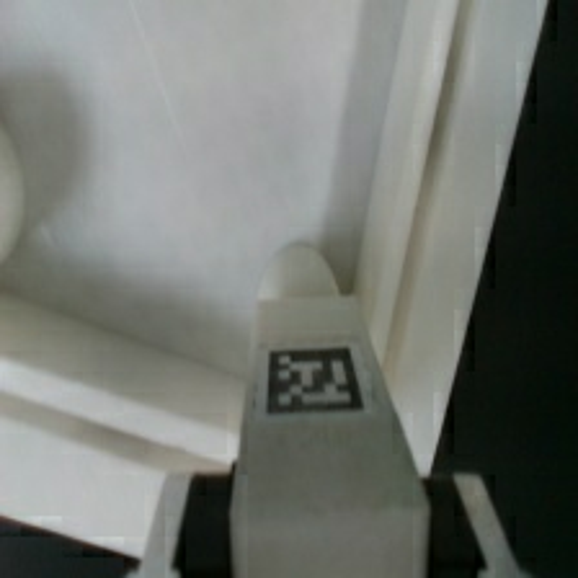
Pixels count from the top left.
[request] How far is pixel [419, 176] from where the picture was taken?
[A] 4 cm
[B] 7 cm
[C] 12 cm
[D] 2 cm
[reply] C
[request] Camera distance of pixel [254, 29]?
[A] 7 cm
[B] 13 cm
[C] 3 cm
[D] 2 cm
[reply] B
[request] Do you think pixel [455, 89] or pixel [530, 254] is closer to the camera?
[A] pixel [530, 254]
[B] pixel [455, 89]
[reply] B
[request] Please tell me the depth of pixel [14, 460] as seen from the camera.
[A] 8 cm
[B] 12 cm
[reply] B
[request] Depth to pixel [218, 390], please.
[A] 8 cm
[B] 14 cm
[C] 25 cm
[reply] B
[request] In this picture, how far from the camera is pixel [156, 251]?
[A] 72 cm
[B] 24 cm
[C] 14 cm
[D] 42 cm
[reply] C
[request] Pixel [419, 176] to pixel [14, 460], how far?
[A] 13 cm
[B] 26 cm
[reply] A
